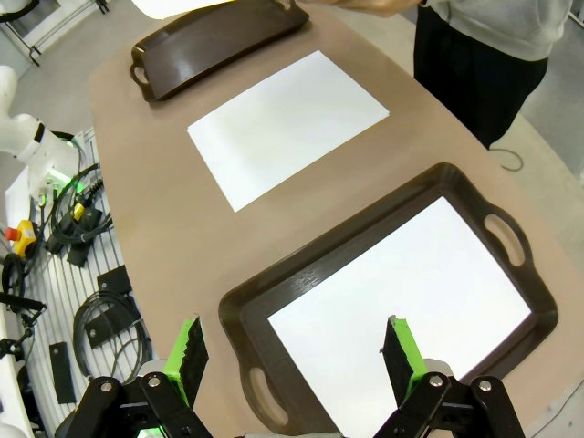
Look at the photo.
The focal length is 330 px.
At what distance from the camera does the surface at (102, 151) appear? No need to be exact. 61 cm.
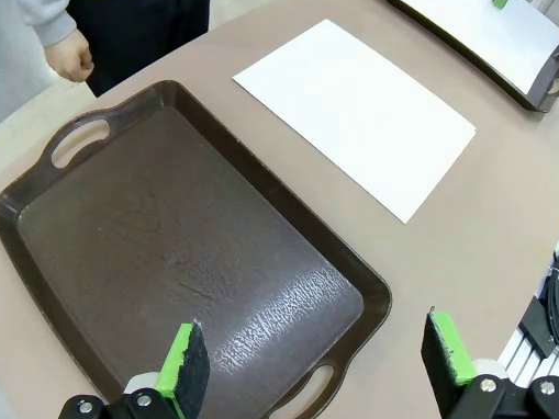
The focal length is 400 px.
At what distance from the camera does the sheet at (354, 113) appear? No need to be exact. 53 cm.
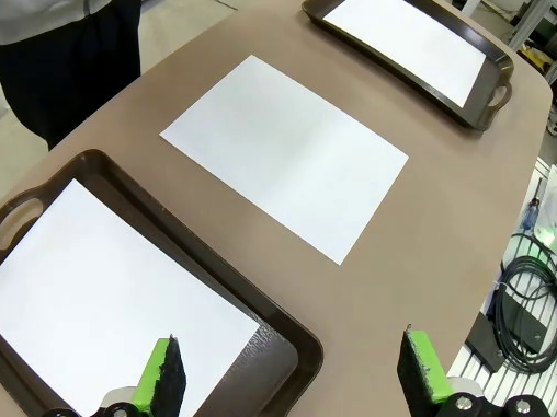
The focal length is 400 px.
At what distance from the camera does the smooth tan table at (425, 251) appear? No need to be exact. 52 cm.
